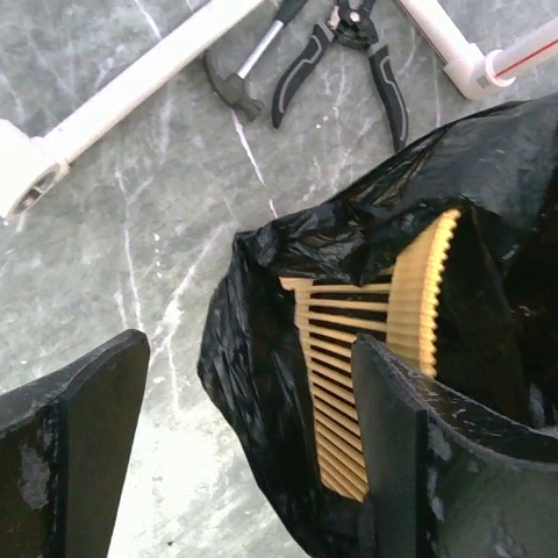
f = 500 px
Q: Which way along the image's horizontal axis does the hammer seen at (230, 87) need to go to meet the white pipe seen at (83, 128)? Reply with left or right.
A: left
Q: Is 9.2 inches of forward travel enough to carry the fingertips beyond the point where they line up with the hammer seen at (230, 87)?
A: no
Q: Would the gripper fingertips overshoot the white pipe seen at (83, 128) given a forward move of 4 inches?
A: no
